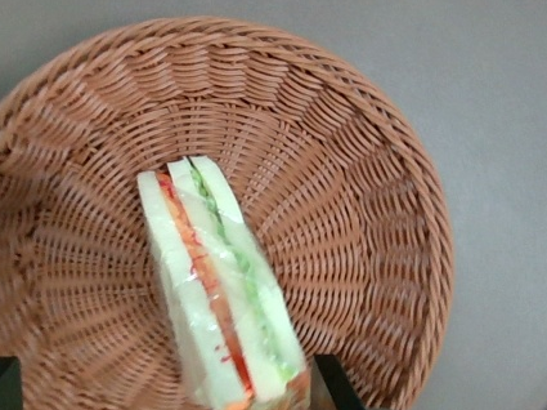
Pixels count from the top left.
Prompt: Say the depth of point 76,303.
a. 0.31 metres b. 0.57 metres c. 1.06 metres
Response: a. 0.31 metres

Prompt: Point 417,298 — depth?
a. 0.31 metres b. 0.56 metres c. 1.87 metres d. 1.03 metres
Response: a. 0.31 metres

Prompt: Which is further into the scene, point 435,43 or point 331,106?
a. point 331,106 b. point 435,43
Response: b. point 435,43

